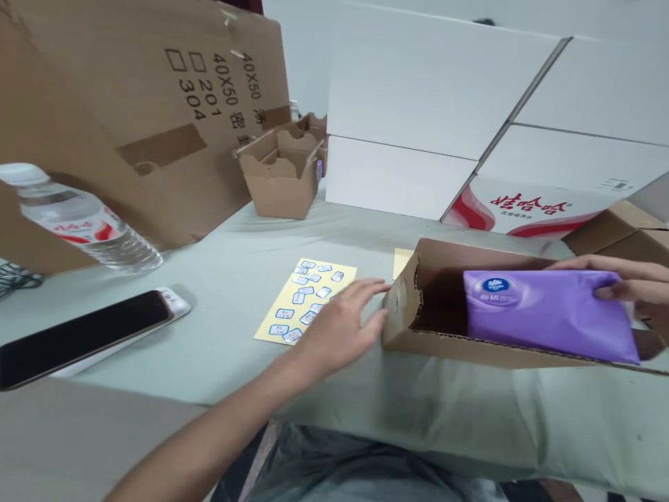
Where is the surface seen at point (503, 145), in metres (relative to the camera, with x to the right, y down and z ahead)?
(0.340, -0.281, 0.408)

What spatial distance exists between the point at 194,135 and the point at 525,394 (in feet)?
2.482

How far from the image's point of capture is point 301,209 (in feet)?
1.834

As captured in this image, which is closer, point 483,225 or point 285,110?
point 483,225

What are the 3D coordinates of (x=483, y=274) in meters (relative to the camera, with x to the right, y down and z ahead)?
(0.159, 0.034, 0.219)

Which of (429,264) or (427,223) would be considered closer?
(429,264)

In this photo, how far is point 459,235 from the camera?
570 millimetres

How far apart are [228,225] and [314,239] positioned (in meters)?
0.200

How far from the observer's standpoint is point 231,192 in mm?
546

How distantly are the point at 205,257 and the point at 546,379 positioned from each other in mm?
632

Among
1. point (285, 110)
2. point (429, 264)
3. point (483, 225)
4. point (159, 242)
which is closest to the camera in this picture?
point (429, 264)

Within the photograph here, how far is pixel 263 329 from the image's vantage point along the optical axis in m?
0.353

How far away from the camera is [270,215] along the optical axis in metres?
0.563

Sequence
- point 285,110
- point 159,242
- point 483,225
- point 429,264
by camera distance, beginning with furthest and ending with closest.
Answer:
point 285,110
point 483,225
point 159,242
point 429,264

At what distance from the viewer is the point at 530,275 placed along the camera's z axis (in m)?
0.192

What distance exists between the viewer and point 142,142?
0.338m

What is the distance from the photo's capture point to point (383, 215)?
23.91 inches

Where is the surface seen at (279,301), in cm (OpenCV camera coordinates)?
(-9.1, 11.5, 38.7)

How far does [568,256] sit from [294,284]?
0.714 metres

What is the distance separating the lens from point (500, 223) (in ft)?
1.876

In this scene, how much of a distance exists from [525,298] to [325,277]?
31.5 cm

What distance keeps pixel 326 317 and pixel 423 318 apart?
18.2 centimetres
